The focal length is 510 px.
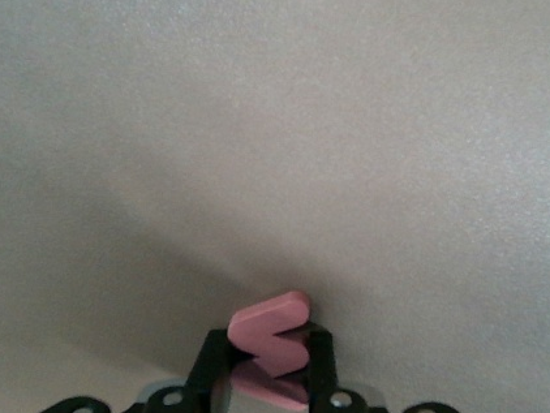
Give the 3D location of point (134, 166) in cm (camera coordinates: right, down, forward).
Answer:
(-4.1, -1.2, 14.9)

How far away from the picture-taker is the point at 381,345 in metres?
0.16

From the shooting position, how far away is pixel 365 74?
13.9 centimetres

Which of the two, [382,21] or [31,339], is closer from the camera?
[382,21]

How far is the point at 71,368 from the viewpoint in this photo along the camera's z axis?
16.4 cm

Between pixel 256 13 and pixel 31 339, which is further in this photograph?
pixel 31 339

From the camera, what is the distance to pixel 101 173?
0.492 ft

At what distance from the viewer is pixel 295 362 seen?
15.0 centimetres

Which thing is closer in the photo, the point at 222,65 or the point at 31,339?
the point at 222,65

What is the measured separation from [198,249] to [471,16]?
0.336 ft

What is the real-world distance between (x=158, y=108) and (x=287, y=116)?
0.121 ft

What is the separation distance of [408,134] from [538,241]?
0.05 metres

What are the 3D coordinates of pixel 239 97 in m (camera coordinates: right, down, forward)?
(-0.010, -0.031, 0.143)

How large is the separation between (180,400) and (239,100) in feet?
0.26

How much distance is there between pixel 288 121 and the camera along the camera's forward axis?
0.471ft

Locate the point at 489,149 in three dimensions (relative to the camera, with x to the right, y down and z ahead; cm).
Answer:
(6.2, -1.6, 14.1)

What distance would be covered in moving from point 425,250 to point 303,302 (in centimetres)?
4.0

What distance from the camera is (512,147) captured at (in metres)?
0.14

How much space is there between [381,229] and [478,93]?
0.157 feet

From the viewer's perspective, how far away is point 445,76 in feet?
0.45

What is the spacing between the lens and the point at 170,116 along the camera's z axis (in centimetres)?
14.5
